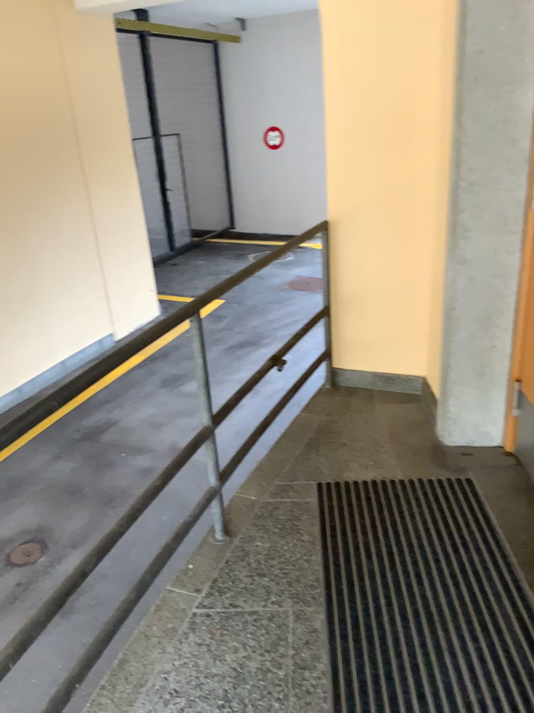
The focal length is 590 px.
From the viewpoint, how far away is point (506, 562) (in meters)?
2.00

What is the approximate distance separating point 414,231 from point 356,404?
3.10ft

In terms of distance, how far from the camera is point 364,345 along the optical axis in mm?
3268

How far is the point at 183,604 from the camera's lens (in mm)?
1940

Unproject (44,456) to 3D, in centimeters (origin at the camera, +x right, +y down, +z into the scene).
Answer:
(-171, 83, 455)

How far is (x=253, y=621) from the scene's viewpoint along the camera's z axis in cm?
185

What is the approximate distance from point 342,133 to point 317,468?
159cm

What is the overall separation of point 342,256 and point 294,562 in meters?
1.62

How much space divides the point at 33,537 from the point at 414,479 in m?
2.48

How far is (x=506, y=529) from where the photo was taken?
2152 mm

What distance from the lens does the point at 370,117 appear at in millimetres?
2793

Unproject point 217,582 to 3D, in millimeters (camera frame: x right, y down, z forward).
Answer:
(-167, 798, 2023)

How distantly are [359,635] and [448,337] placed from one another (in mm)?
1313

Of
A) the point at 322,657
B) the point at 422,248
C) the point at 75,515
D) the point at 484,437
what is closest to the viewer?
the point at 322,657

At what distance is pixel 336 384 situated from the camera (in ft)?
11.0

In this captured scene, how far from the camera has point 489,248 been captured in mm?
2303

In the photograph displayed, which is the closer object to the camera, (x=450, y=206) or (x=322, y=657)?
(x=322, y=657)

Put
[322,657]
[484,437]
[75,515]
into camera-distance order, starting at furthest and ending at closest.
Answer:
[75,515]
[484,437]
[322,657]

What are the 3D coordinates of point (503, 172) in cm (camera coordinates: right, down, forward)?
(88, -65, 218)

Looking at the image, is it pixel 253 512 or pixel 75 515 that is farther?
pixel 75 515

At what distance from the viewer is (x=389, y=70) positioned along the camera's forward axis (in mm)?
2689

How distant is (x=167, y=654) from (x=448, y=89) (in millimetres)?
2478

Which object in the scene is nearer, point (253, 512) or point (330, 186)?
point (253, 512)
